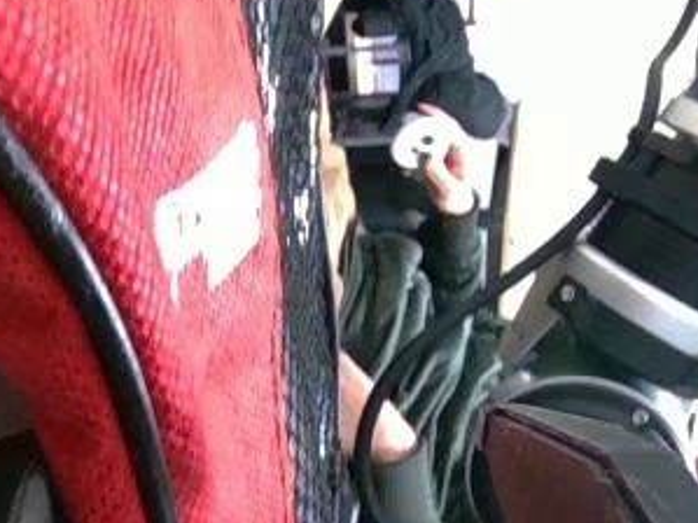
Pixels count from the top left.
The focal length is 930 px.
**Okay, pixel (605, 239) versus pixel (157, 59): which one's closer to the camera?**
pixel (157, 59)

**Tell me the distance from the viewpoint to the case at pixel (122, 222). [centimetres]**
roughly 7.1 cm

**How much is the distance from the case at pixel (122, 222) to pixel (145, 227), in centimetres?**
roughly 0.5 cm

**Nearer to camera: pixel (50, 26), or pixel (615, 281)?**
pixel (50, 26)

**Range to pixel (101, 92), in centimetres?**
roughly 7.2 cm

**Verify: pixel (145, 227) has smaller depth from the camera than pixel (612, 246). True or false?**
true

